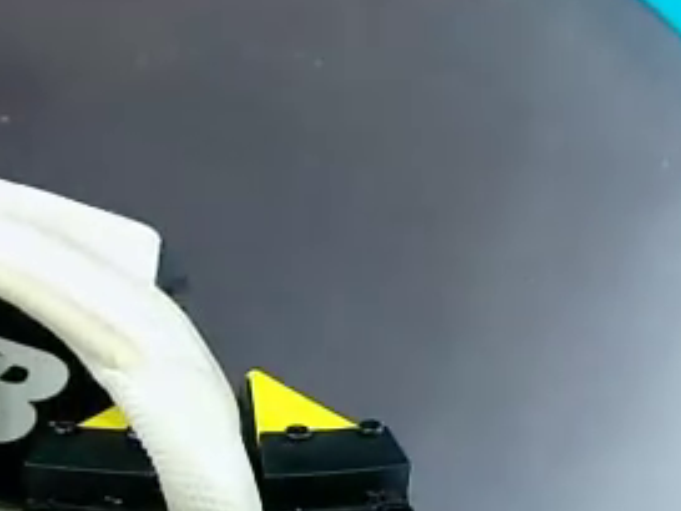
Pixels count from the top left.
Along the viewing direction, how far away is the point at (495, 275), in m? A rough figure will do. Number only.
0.27
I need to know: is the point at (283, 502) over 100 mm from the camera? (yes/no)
no
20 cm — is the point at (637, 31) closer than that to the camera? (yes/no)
no
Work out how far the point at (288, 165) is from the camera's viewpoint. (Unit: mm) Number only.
225
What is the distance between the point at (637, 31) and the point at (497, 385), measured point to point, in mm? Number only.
254
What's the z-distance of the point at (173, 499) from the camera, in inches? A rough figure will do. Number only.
3
